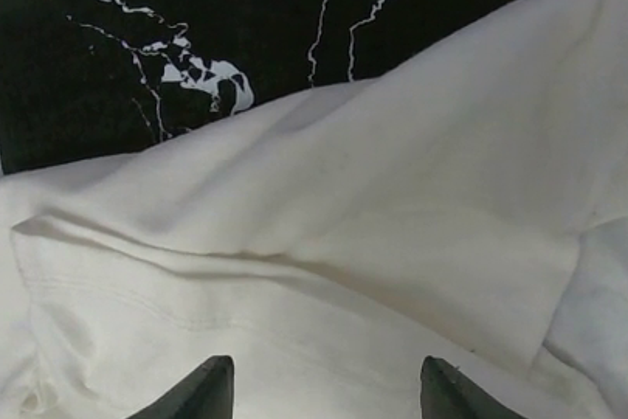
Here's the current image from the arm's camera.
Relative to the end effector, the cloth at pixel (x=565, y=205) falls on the right.
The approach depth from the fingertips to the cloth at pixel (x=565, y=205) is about 4.5 centimeters.
